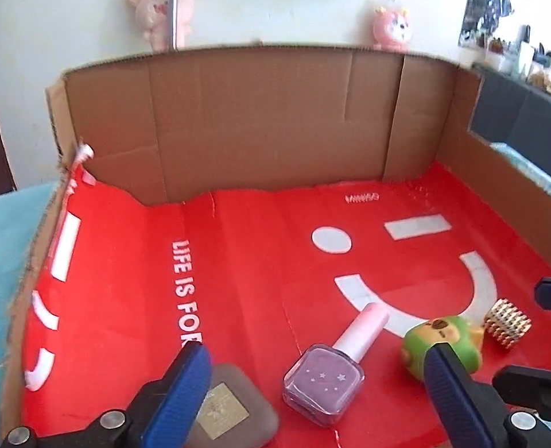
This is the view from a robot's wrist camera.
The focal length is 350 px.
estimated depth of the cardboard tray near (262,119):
29.0 cm
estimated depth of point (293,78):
27.3 cm
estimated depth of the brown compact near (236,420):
14.6 cm
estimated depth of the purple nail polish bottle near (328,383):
16.1 cm
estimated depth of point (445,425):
8.0 cm
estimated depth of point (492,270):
25.7 cm
